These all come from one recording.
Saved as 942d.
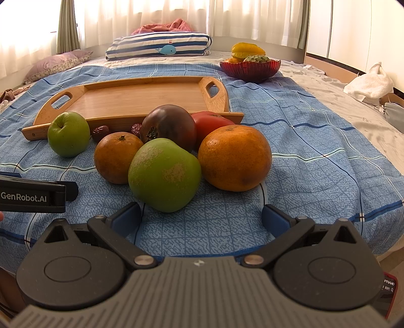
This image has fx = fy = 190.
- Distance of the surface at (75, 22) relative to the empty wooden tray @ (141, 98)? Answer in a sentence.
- A straight line from the empty wooden tray @ (141, 98) to the surface at (75, 22) would be 1.773m long.
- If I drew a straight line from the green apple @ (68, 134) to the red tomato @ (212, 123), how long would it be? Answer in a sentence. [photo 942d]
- The red tomato @ (212, 123) lies at a distance from the green apple @ (68, 134) of about 0.168m.
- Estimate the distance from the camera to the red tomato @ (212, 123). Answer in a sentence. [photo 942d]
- Looking through the camera, the red tomato @ (212, 123) is about 0.202m away.
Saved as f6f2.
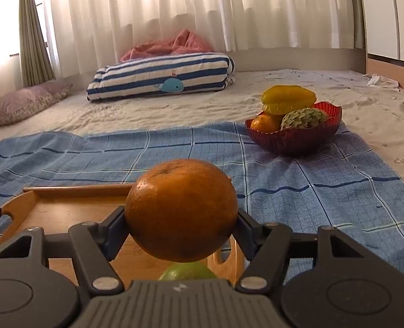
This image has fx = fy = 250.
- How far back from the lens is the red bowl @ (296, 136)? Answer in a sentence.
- The red bowl @ (296, 136) has a depth from the camera of 0.436m.
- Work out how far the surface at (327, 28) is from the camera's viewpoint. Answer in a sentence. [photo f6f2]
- From the look of it, the surface at (327, 28) is 1.317m from the camera.
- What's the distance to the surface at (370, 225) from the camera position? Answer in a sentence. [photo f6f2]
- Measured from the camera, the surface at (370, 225) is 0.266m away.
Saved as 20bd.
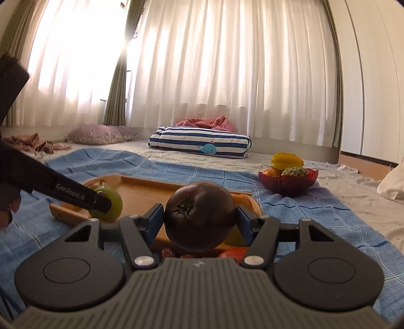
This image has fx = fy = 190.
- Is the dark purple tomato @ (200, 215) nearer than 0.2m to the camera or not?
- yep
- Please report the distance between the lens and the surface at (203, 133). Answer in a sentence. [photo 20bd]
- Seen from the camera, the surface at (203, 133) lies at a depth of 1.254m.
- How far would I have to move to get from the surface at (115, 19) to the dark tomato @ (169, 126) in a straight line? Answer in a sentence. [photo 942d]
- The direct distance between the surface at (115, 19) and the dark tomato @ (169, 126) works out to 1.806m.
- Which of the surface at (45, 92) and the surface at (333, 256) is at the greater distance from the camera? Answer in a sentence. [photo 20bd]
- Of the surface at (45, 92) and the surface at (333, 256), the more distant from the viewpoint is the surface at (45, 92).
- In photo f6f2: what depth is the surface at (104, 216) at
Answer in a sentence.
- The surface at (104, 216) sits 0.341m from the camera.
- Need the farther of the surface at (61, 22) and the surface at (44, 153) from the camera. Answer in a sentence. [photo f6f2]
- Of the surface at (61, 22) and the surface at (44, 153), the one with the larger depth is the surface at (61, 22).
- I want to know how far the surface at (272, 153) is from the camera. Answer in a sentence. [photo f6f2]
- The surface at (272, 153) has a depth from the camera of 0.493m.
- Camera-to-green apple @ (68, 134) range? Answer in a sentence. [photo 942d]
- The distance between the lens and the green apple @ (68, 134) is 0.180m.
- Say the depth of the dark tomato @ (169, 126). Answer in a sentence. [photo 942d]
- Relative to the camera, the dark tomato @ (169, 126) sits at a depth of 0.177m.
